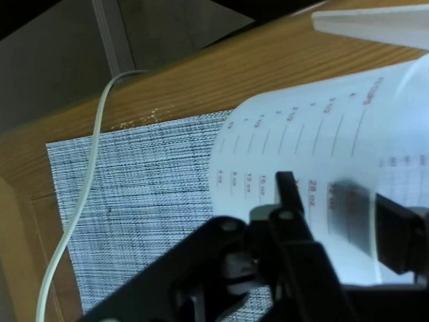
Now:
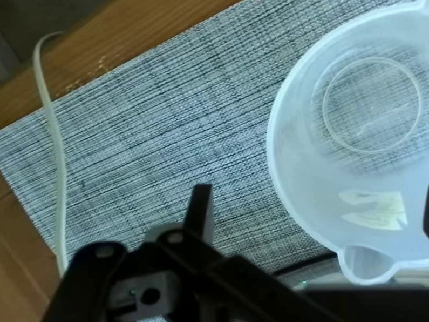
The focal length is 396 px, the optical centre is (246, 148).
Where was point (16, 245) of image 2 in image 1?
[46, 238]
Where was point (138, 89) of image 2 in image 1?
[175, 146]
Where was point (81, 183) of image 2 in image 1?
[108, 208]
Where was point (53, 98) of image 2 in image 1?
[106, 129]
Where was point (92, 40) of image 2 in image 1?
[151, 93]
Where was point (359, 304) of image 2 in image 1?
on the gripper
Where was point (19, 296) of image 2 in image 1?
[35, 282]
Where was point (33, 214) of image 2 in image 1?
[65, 219]
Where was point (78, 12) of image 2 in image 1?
[192, 32]
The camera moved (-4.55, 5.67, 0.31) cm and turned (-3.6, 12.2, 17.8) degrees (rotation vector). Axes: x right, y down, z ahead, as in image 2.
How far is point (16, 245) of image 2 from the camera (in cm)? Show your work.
Match in image 1: (46, 238)
Lens distortion: small
With the camera's turn undone = (46, 238) rotated by (3.6, -12.2, -17.8) degrees = (-28, 300)
Shift in y = 300 - 245 = 55 px
Pixels from centre = 300 - 148 = 152 px
Depth = (focal length * move down - pixels from centre * move ahead) / shift = (396 * 5.67 - 152 * 0.31) / 55 = (2245.32 - 47.12) / 55 = 2198.2 / 55 = 40.0 cm
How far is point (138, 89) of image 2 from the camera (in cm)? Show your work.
Match in image 1: (175, 146)
Lens distortion: small
With the camera's turn undone = (175, 146) rotated by (3.6, -12.2, -17.8) degrees = (83, 157)
Shift in y = 157 - 89 = 68 px
Pixels from centre = 157 - 148 = 9 px
Depth = (focal length * move down - pixels from centre * move ahead) / shift = (396 * 5.67 - 9 * 0.31) / 68 = (2245.32 - 2.79) / 68 = 2242.53 / 68 = 33.0 cm
